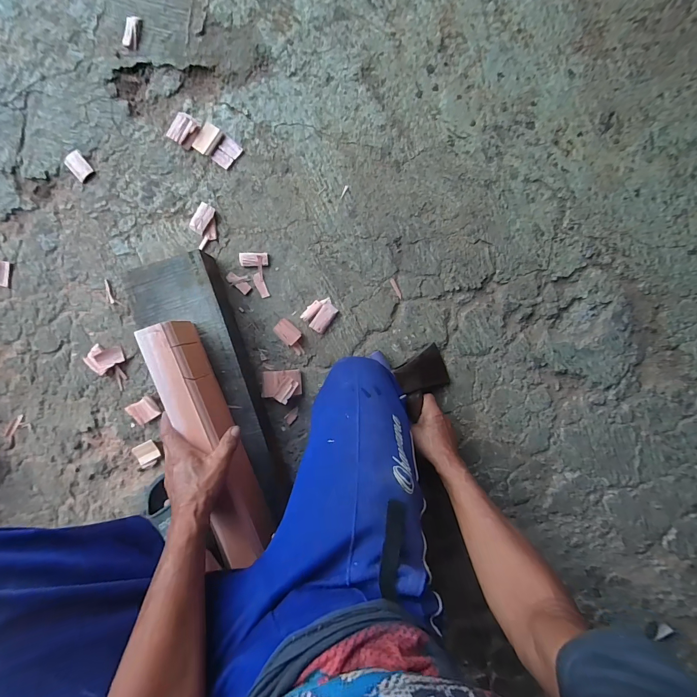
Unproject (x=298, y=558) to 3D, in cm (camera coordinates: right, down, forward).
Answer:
(-6.1, 25.7, 43.3)

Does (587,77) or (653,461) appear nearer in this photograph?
(587,77)

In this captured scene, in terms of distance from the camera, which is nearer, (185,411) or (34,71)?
(185,411)

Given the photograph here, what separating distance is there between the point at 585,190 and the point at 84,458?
1.094m

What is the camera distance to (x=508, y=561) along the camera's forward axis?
44.6 centimetres

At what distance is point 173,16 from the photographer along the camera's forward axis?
2.066 ft

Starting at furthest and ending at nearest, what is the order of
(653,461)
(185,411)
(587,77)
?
(653,461) > (587,77) > (185,411)

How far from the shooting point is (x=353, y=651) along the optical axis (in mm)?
336

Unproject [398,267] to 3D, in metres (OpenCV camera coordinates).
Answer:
(0.093, -0.152, 0.663)

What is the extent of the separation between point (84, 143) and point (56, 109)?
0.247 ft

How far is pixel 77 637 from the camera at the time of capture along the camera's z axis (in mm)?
341

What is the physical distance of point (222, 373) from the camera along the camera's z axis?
0.625 metres

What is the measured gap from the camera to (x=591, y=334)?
671mm

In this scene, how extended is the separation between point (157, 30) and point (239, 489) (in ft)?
2.648

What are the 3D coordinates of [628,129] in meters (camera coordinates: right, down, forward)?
(0.496, -0.388, 0.625)

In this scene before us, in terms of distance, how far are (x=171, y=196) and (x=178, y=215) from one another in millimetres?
36

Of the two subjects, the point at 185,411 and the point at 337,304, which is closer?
the point at 185,411

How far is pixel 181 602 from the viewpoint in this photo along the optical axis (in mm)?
376

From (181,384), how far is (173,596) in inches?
10.19

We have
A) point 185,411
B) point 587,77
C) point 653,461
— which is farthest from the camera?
point 653,461

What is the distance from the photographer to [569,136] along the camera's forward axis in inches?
24.75

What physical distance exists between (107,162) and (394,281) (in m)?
0.578

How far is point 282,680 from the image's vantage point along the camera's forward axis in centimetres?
32.1
